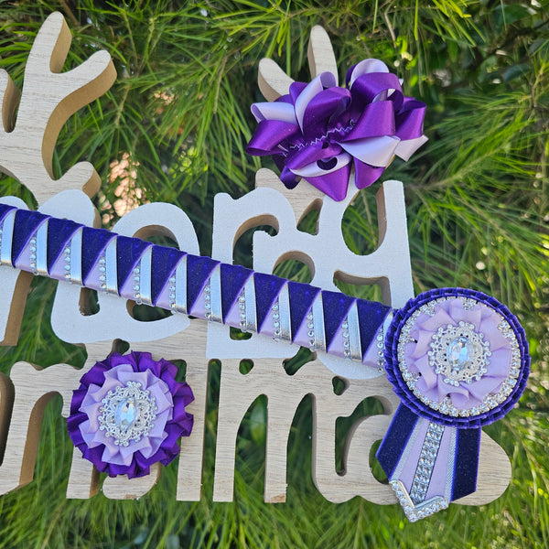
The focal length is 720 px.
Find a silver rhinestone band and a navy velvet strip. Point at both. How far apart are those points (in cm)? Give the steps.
Silver rhinestone band: at (425, 463), depth ≈ 30.2 cm
Navy velvet strip: at (396, 439), depth ≈ 30.6 cm
Offset in the image plane ≈ 1.5 cm
Depth offset = 30.6 - 30.2 = 0.4 cm
Distance = sqrt(offset in the image plane^2 + depth offset^2) = sqrt(1.5^2 + 0.4^2) = 1.6 cm
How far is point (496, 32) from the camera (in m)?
0.382
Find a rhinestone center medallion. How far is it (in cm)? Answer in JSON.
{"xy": [127, 414], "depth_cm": 29.8}
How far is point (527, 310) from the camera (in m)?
0.394
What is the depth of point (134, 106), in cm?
40.7
